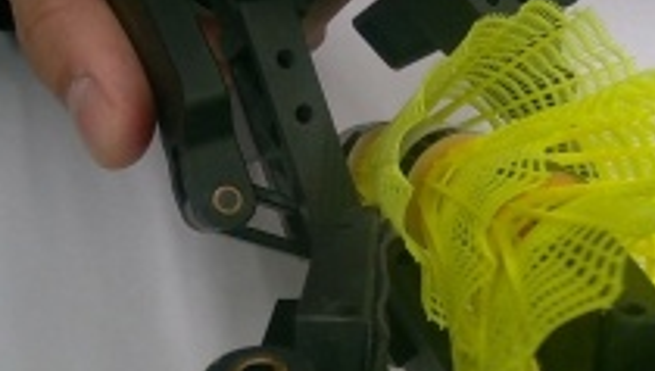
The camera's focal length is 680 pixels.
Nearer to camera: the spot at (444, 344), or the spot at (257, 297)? The spot at (444, 344).
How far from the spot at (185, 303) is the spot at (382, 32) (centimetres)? Roughly 9.5 cm.
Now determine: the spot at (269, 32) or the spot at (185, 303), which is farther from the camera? The spot at (185, 303).
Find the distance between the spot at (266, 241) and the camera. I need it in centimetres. Roughly 13.7 cm.
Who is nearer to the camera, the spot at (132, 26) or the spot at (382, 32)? The spot at (132, 26).
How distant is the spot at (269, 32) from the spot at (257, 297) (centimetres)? Roughly 10.0 cm.
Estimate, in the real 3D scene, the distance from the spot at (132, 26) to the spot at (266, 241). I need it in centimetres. Roughly 4.6 cm.
